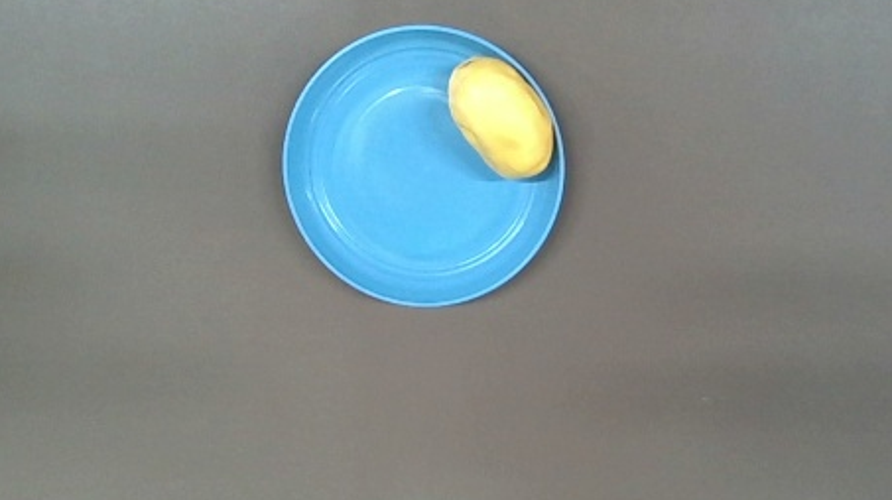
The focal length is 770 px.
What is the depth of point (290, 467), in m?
0.613
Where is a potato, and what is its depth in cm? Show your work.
Pixel: (499, 111)
Edge pixels: (461, 66), (545, 170)
Apparent span = √((545 − 461)² + (170 − 66)²) = 134 px
Real span ≈ 8.9 cm
Distance from the camera = focal length × real span ÷ apparent span = 770 × 8.9 ÷ 134 = 51.1 cm
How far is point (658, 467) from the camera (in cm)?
60.4
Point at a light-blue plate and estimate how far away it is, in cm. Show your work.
Pixel: (398, 207)
Edge pixels: (424, 26), (424, 306)
Apparent span = 306 − 26 = 280 px
Real span ≈ 20.0 cm
Distance from the camera = focal length × real span ÷ apparent span = 770 × 20.0 ÷ 280 = 55.0 cm
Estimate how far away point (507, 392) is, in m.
0.595
